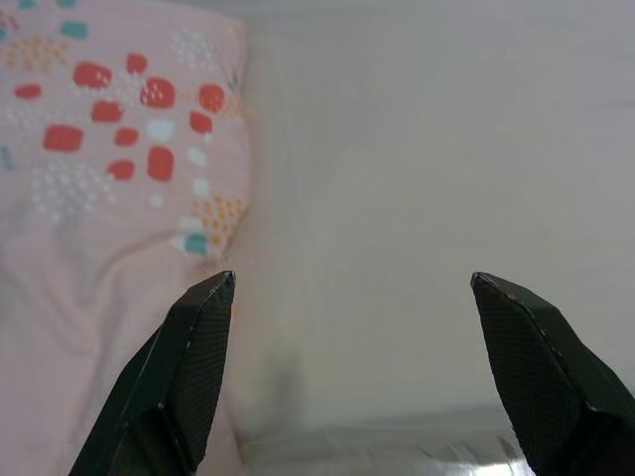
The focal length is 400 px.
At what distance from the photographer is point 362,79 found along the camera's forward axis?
0.493 meters

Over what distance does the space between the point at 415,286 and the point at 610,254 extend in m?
0.159

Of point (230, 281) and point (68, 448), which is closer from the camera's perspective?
point (230, 281)

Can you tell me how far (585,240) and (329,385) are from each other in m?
0.247

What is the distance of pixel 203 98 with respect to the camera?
1.430ft

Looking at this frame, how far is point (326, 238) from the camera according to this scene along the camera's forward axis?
397 mm

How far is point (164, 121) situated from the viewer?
38.6cm

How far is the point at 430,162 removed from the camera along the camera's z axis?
0.417 m

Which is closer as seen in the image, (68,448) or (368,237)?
(68,448)

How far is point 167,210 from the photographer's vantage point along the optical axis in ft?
1.126

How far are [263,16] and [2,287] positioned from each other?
49.3 centimetres

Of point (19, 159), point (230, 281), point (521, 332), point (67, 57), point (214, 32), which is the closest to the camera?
point (521, 332)

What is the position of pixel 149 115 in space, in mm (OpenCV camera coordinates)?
(-163, -112, 382)

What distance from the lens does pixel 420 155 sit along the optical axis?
424mm

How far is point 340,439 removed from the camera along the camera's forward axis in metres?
0.313

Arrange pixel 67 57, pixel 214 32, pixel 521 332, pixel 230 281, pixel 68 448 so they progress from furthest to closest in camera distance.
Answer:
pixel 214 32
pixel 67 57
pixel 68 448
pixel 230 281
pixel 521 332

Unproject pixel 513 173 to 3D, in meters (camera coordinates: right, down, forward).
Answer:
(0.184, -0.059, 0.391)

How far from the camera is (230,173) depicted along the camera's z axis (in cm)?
41.2

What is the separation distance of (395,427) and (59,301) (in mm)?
262

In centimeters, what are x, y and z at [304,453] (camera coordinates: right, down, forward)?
(-1.4, 17.1, 31.6)

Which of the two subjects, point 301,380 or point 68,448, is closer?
point 68,448

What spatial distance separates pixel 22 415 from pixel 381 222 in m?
0.307

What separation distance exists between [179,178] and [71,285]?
127mm
